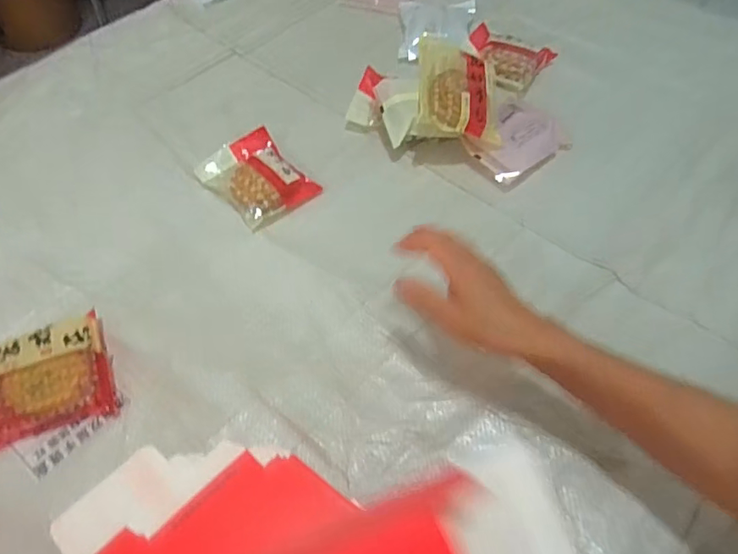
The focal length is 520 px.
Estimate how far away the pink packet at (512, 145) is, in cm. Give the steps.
Edge pixels: (481, 166), (548, 113)
Real size: about 10.2 cm
Size in the image = sqrt((548 - 481)^2 + (166 - 113)^2) = 85 px
Depth = focal length * real size / size in the image = 520 * 10.2 / 85 = 62.4 cm
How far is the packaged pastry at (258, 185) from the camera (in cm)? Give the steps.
Edge pixels: (223, 146), (287, 214)
Real size: about 10.9 cm
Size in the image = sqrt((287 - 223)^2 + (214 - 146)^2) = 93 px
Depth = focal length * real size / size in the image = 520 * 10.9 / 93 = 60.9 cm
